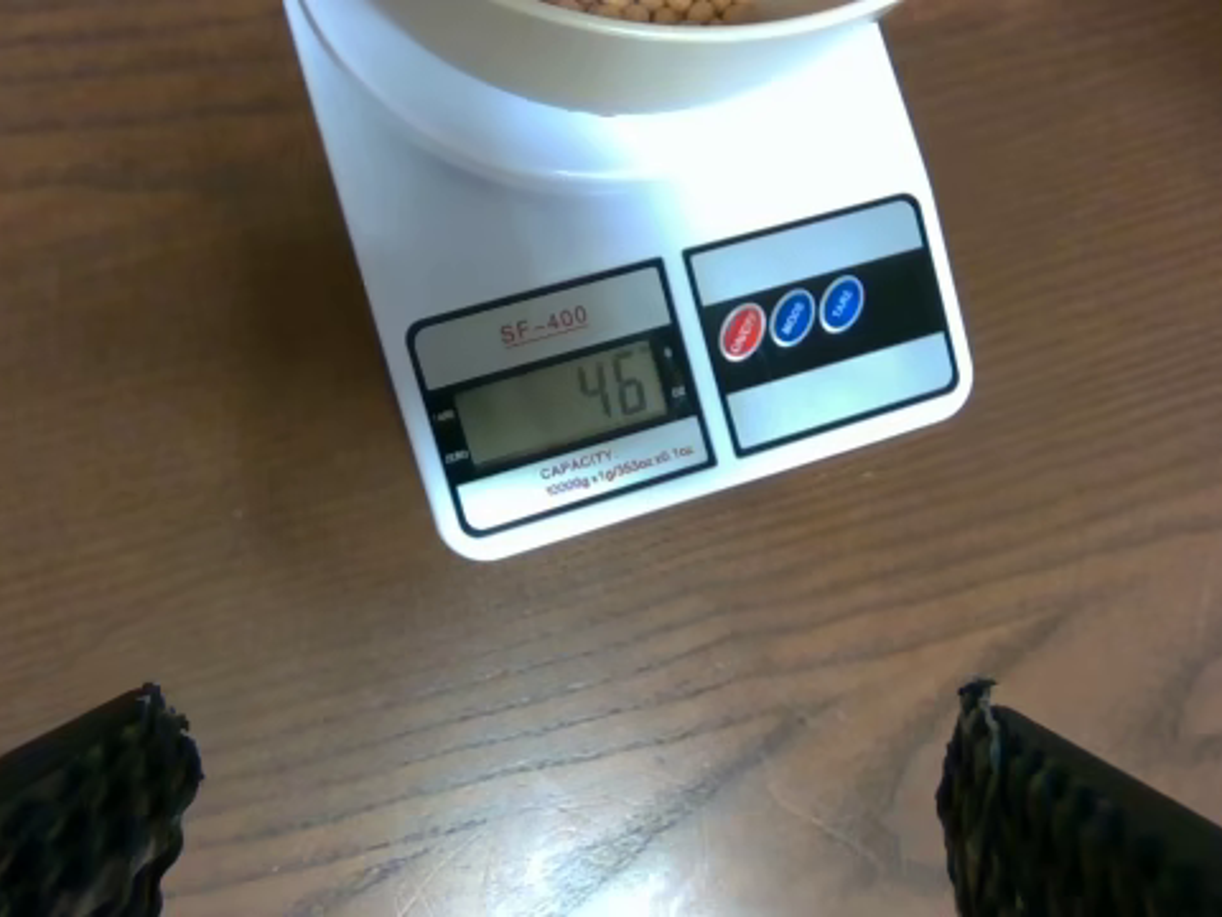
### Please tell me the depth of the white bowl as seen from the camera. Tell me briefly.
5.5 inches from the camera.

